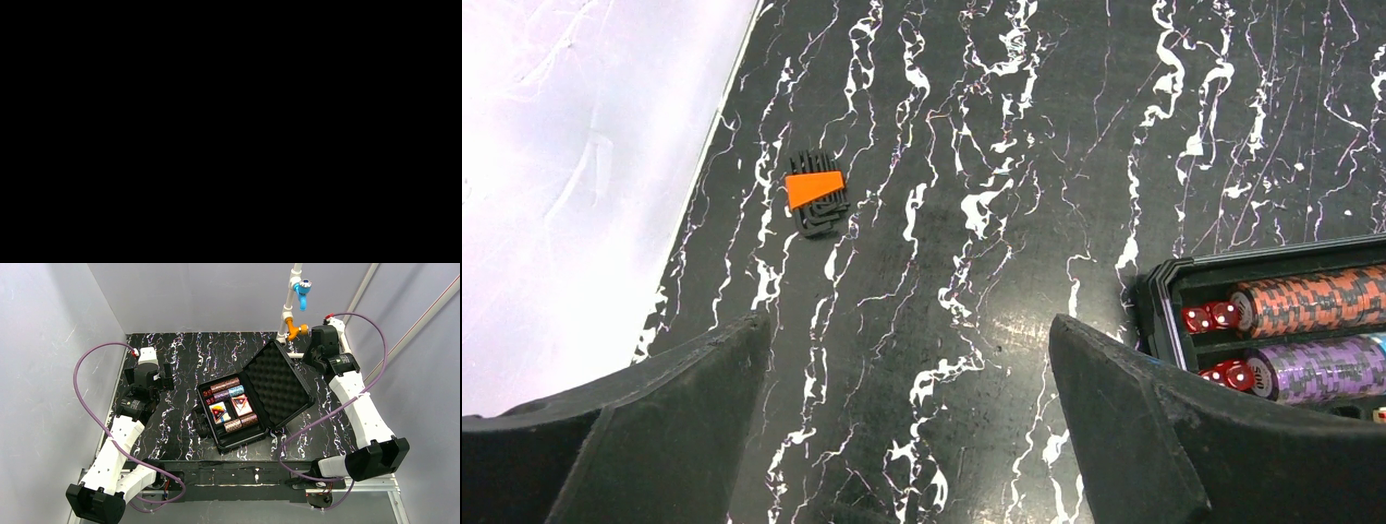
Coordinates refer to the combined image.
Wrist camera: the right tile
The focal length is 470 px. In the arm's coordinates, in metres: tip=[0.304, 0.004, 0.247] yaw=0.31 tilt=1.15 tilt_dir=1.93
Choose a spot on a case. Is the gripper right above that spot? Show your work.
Case: pixel (1160, 296)
Spot straight below the gripper: (941, 366)
Gap right in the image ≈ 0.151 m
Gap up in the image ≈ 0.043 m
Image right, in the arm's axes = (cos(yaw), sin(yaw)) = (cos(0.31), sin(0.31)) = (0.952, 0.305)
Image up, in the arm's axes = (-sin(yaw), cos(yaw)) = (-0.305, 0.952)
Move = gap right × image right + gap up × image up = 0.151 × (0.952, 0.305) + 0.043 × (-0.305, 0.952) = (0.131, 0.087) m
Target = tip + move = (0.304, 0.004) + (0.131, 0.087) = (0.435, 0.091) m
Length of the move = √(0.131² + 0.087²) = 0.157 m
Lined up (within 0.02 m)? 0.157 ≥ 0.02, so no
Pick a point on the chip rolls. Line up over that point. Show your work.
Chip rolls: pixel (1313, 301)
Spot straight below the gripper: (941, 366)
Gap right in the image ≈ 0.248 m
Gap up in the image ≈ 0.038 m
Image right, in the arm's axes = (cos(yaw), sin(yaw)) = (cos(0.31), sin(0.31)) = (0.952, 0.305)
Image up, in the arm's axes = (-sin(yaw), cos(yaw)) = (-0.305, 0.952)
Move = gap right × image right + gap up × image up = 0.248 × (0.952, 0.305) + 0.038 × (-0.305, 0.952) = (0.225, 0.112) m
Target = tip + move = (0.304, 0.004) + (0.225, 0.112) = (0.529, 0.116) m
Length of the move = √(0.225² + 0.112²) = 0.251 m
Lined up before moving (within 0.02 m)? 0.251 ≥ 0.02, so no
